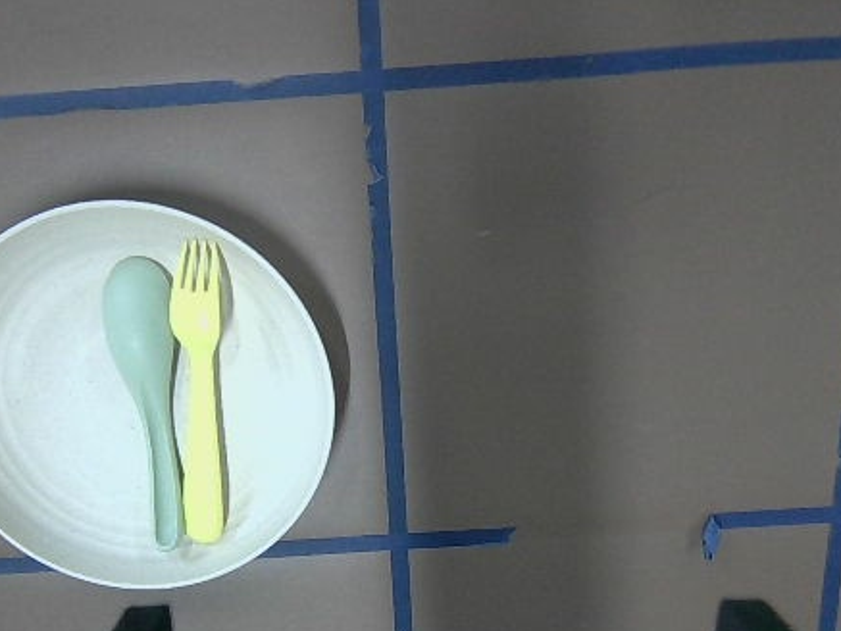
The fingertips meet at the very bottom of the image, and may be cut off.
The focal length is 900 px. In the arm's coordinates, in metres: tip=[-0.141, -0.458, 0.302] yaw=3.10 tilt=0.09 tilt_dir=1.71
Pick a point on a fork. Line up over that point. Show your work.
Fork: at (199, 414)
Spot straight below the gripper: (403, 309)
Error right in the picture ≈ -0.103 m
Error up in the picture ≈ -0.048 m
Picture right, in the arm's axes = (cos(yaw), sin(yaw)) = (cos(3.10), sin(3.10)) = (-0.999, 0.042)
Picture up, in the arm's axes = (-sin(yaw), cos(yaw)) = (-0.042, -0.999)
Move = error right · picture right + error up · picture up = -0.103 · (-0.999, 0.042) + (-0.048) · (-0.042, -0.999) = (0.105, 0.044) m
Target = tip + move = (-0.141, -0.458) + (0.105, 0.044) = (-0.036, -0.414) m
Length of the move = √(0.105² + 0.044²) = 0.114 m
Lined up to begin with (within 0.02 m)? 0.114 ≥ 0.02, so no
